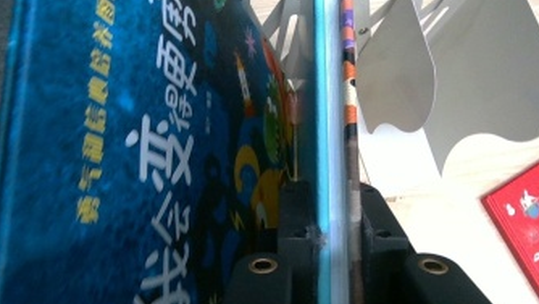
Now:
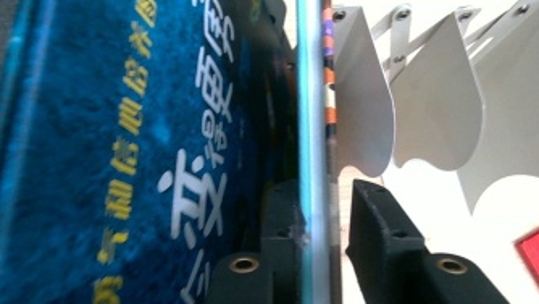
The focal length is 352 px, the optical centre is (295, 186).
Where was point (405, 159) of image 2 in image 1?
[375, 125]
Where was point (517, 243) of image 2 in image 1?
[481, 198]
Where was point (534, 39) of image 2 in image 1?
[484, 7]
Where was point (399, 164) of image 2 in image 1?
[370, 130]
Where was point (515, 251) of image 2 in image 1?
[480, 205]
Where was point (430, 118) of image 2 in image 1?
[393, 85]
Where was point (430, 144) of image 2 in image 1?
[394, 109]
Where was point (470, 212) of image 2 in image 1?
[439, 173]
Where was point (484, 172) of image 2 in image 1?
[449, 134]
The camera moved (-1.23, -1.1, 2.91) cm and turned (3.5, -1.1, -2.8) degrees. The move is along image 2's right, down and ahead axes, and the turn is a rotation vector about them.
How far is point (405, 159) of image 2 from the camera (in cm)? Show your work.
Same point in image 1: (375, 125)
Lens distortion: small
Corrected for the turn = (375, 125) rotated by (-3.5, 1.1, 2.8) degrees = (384, 151)
Parallax in x = 384 − 405 = -21 px
Pixels from centre = 384 − 295 = 89 px
Depth = (focal length × move right − pixels from centre × move ahead) / parallax = (352 × (-1.23) − 89 × 2.91) / (-21) = (-432.96 − 258.99) / (-21) = -691.95 / (-21) = 33.0 cm
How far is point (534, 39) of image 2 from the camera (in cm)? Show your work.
Same point in image 1: (484, 7)
Lens distortion: small
Corrected for the turn = (484, 7) rotated by (-3.5, 1.1, 2.8) degrees = (495, 41)
Parallax in x = 495 − 534 = -39 px
Pixels from centre = 495 − 295 = 200 px
Depth = (focal length × move right − pixels from centre × move ahead) / parallax = (352 × (-1.23) − 200 × 2.91) / (-39) = (-432.96 − 582) / (-39) = -1014.96 / (-39) = 26.0 cm
